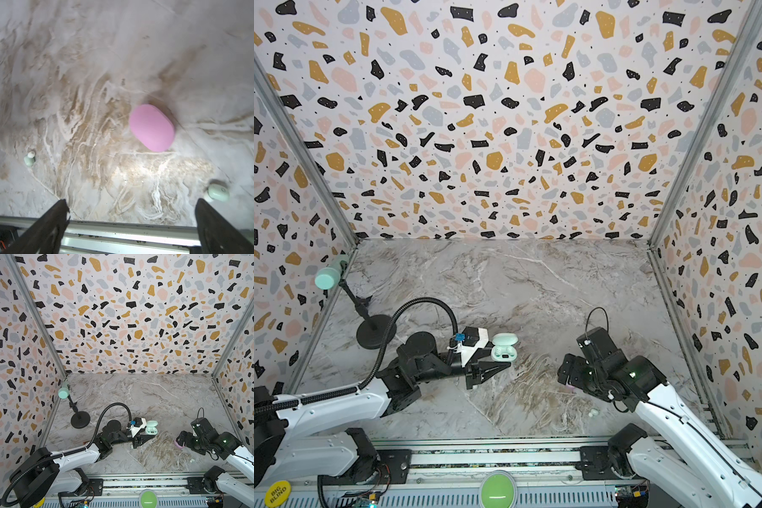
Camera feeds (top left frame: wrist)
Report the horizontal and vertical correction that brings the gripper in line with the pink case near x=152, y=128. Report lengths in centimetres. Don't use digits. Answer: right by three centimetres, up by one centimetre
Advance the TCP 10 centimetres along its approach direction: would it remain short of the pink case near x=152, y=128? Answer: no
